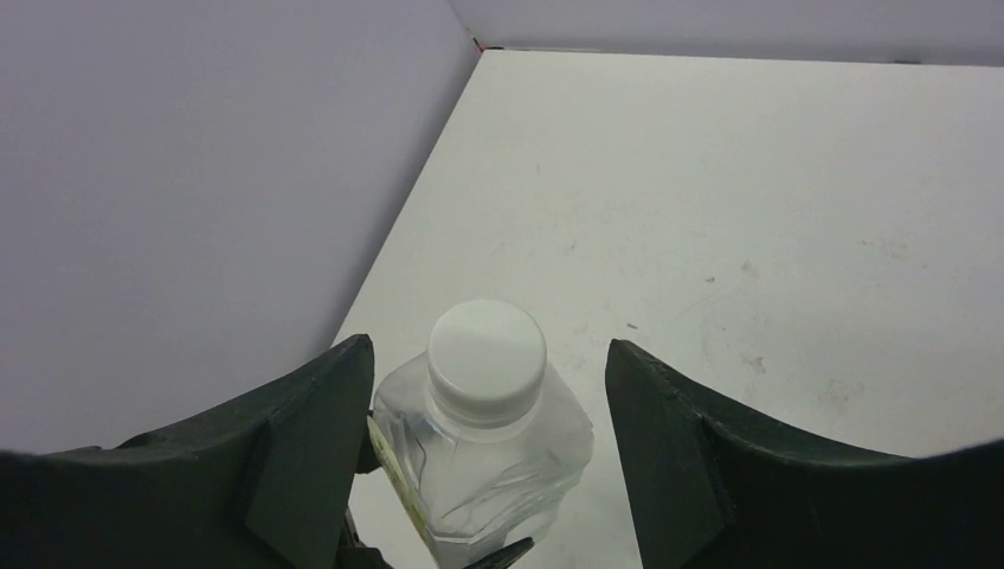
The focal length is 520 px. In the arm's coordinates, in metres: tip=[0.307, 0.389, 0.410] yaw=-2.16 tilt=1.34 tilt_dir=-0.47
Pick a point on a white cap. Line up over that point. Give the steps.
White cap: at (486, 340)
Going straight down, the gripper lands at: (513, 362)
Gap right in the picture: about -0.009 m
Gap up in the picture: about 0.008 m
Picture right, in the arm's axes = (cos(yaw), sin(yaw)) = (cos(-2.16), sin(-2.16)) = (-0.556, -0.831)
Picture up, in the arm's axes = (-sin(yaw), cos(yaw)) = (0.831, -0.556)
Move = gap right * picture right + gap up * picture up = -0.009 * (-0.556, -0.831) + 0.008 * (0.831, -0.556) = (0.012, 0.003) m
Target = tip + move = (0.307, 0.389) + (0.012, 0.003) = (0.319, 0.392) m
Length of the move = sqrt(0.012^2 + 0.003^2) = 0.012 m
Already lined up (within 0.02 m)? 0.012 < 0.02, so yes
